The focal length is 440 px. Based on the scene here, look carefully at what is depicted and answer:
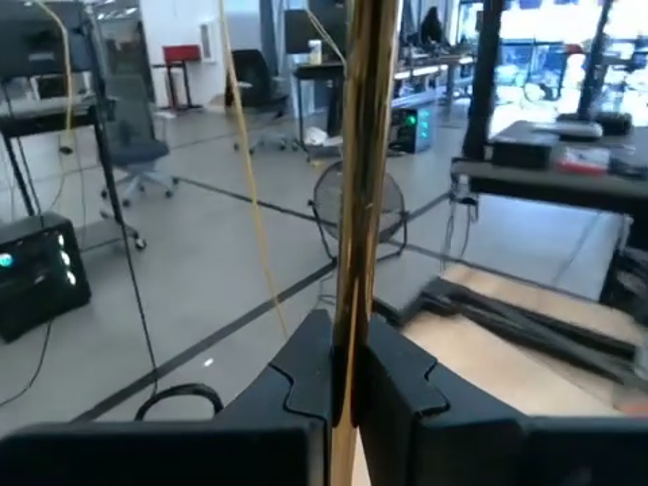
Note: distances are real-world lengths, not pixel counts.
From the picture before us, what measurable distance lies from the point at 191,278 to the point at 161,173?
158.2cm

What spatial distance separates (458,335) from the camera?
1.425ft

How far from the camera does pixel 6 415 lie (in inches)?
61.17

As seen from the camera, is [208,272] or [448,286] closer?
[448,286]

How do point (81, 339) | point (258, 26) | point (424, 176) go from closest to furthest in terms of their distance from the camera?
point (81, 339), point (424, 176), point (258, 26)

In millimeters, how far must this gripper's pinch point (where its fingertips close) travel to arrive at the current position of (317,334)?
21

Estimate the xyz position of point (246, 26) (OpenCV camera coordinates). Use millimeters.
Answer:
(-825, -2284, 4562)

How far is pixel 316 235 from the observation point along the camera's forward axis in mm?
2879

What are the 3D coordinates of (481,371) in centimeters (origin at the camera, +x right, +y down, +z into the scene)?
(13.4, 11.1, 38.3)

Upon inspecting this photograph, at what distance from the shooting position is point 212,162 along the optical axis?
4290 millimetres

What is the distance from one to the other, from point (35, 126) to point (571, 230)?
3.162 m

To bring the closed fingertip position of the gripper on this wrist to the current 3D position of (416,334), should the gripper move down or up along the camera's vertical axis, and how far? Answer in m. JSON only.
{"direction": "down", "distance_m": 0.116}

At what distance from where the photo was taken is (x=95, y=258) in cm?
264.3

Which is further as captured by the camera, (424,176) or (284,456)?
(424,176)

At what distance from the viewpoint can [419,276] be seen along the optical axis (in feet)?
7.994

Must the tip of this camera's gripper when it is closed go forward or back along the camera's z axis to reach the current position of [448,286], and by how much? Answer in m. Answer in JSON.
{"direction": "forward", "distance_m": 0.643}

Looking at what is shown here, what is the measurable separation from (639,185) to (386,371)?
0.947 metres

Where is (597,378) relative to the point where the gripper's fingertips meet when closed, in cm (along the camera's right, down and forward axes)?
(34.7, 15.4, 47.0)

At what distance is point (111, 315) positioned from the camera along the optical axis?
2118 millimetres

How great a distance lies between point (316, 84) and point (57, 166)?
2.441 m

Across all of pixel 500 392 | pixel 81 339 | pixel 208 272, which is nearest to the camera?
pixel 500 392

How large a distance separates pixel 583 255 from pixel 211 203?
2562 mm

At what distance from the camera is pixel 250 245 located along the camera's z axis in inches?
109.27

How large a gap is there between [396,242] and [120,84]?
2.110m

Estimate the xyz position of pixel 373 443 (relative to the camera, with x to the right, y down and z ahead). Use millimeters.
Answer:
(9, 37, 80)

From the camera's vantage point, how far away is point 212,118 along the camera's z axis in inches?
200.33

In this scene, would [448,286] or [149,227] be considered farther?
[149,227]
